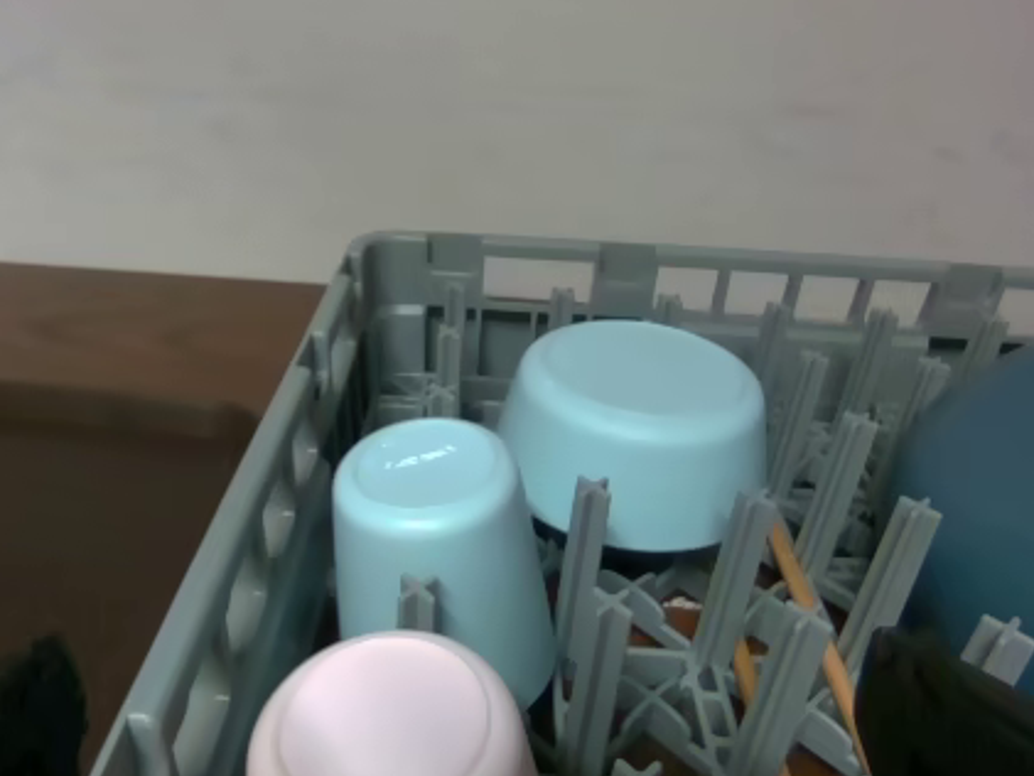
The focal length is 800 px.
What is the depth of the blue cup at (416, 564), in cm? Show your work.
True size ~ 6.2 cm
Endpoints: (338, 568), (539, 559)
Size in pixels = sqrt((539 - 338)**2 + (568 - 559)**2) = 201 px
Distance = focal length * true size / size in pixels = 800 * 6.2 / 201 = 24.7 cm
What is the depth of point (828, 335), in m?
0.420
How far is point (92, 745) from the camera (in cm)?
26.8
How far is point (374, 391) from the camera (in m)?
0.440
